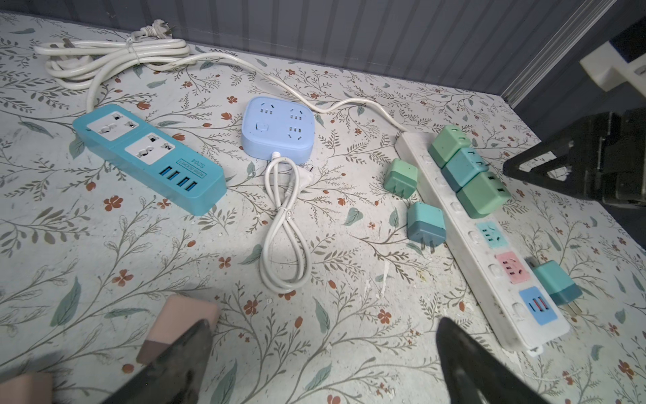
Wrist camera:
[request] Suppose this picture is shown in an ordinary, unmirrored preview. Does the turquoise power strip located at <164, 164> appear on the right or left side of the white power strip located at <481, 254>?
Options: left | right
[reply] left
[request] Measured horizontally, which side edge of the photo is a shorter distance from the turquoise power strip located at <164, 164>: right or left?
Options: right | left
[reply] left
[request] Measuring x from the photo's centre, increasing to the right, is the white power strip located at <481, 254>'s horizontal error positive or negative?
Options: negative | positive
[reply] positive
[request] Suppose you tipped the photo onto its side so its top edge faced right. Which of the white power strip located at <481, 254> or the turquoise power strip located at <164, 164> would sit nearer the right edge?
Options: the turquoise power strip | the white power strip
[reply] the turquoise power strip
